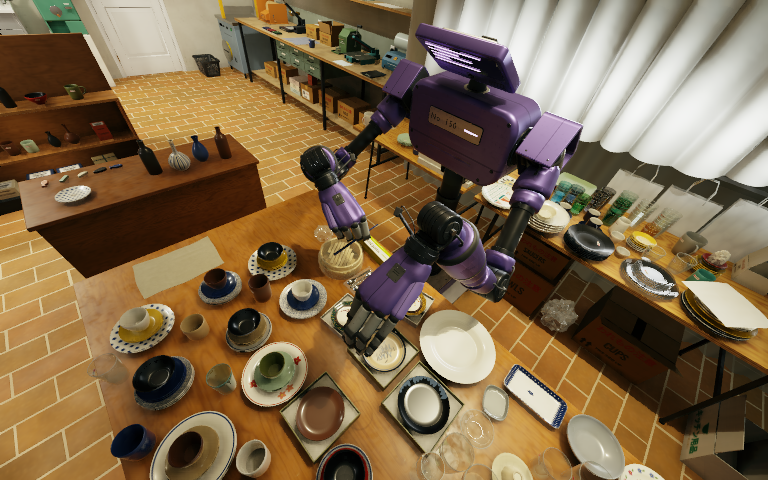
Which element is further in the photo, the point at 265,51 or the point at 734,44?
the point at 265,51

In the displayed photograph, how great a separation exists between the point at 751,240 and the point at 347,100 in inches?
142.61

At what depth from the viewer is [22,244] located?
6.682 feet

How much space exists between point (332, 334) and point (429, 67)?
2.186m

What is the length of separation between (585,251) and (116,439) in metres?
1.880

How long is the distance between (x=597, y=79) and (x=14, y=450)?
11.229 feet

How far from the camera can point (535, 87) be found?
5.875ft

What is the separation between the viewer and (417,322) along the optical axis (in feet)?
3.653

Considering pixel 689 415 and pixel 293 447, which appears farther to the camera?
pixel 689 415

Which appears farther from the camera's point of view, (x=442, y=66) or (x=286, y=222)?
(x=286, y=222)

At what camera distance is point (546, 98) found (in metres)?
1.830

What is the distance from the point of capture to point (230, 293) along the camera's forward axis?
110.2 cm

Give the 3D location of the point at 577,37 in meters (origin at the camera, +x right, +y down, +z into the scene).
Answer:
(1.092, -1.143, 1.608)

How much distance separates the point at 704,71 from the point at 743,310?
109.0cm

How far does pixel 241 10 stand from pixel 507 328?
20.755ft

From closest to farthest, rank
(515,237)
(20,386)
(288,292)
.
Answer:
(515,237) < (288,292) < (20,386)

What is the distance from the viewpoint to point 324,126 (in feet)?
12.280

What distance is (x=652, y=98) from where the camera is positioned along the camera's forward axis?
145.3cm

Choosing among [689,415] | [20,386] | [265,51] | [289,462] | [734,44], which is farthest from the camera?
[265,51]

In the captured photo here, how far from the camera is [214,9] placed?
15.217 feet

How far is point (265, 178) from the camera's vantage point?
289.3 cm

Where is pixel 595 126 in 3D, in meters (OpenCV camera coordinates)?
(1.234, -0.662, 1.662)

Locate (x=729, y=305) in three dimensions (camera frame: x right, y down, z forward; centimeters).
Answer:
(148.2, 28.1, 122.2)
